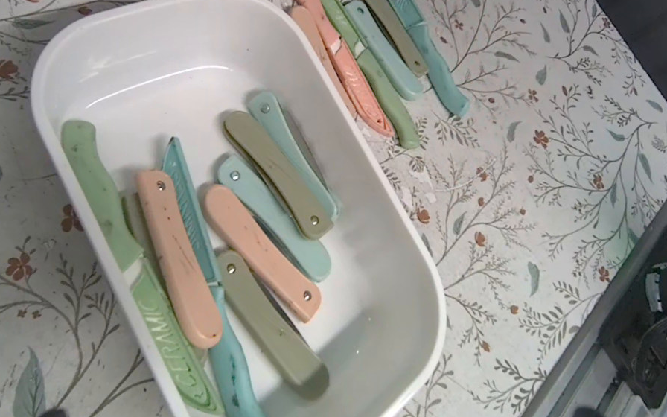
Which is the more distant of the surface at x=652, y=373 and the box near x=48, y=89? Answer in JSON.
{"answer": "surface at x=652, y=373"}
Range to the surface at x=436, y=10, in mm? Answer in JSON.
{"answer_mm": 482}
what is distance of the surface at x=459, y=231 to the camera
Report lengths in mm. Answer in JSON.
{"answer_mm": 415}
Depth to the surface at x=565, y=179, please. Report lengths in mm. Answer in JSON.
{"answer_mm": 496}
